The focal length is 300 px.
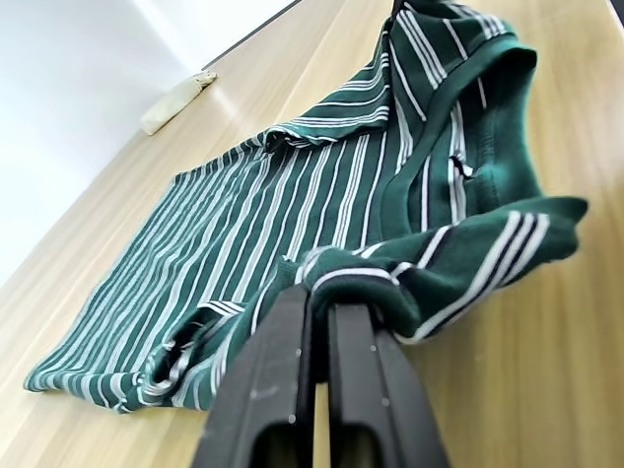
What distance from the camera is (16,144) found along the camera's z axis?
0.64 meters

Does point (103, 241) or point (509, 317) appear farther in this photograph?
point (103, 241)

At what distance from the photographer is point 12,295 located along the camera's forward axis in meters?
0.53

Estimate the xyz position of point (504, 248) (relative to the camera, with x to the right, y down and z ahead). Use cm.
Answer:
(5.5, 0.4, 8.5)

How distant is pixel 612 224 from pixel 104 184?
0.80 meters

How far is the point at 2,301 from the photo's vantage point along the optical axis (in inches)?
21.12

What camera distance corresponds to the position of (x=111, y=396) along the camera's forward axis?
0.20 meters

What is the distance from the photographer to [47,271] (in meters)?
0.51

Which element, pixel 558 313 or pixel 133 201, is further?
pixel 133 201

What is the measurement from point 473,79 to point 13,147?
0.86 meters

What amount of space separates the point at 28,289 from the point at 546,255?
27.18 inches

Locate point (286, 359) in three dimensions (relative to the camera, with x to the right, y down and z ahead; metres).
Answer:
(-0.005, 0.026, 0.060)

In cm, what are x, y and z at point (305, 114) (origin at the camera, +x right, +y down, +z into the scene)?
(-0.6, -11.0, 28.4)

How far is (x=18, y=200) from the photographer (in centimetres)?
63.5

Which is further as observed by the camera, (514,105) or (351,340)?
(514,105)

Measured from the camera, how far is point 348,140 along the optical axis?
9.66 inches

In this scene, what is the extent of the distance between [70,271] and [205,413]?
0.41 meters

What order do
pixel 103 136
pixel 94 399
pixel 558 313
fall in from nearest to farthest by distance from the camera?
pixel 558 313 → pixel 94 399 → pixel 103 136

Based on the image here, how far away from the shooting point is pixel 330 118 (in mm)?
270

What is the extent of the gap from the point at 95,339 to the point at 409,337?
30.0cm

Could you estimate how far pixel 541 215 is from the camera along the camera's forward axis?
8.6 centimetres

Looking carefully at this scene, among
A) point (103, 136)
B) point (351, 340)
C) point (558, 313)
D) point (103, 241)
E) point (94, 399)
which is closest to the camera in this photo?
point (351, 340)

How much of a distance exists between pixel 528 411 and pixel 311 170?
20.6 cm
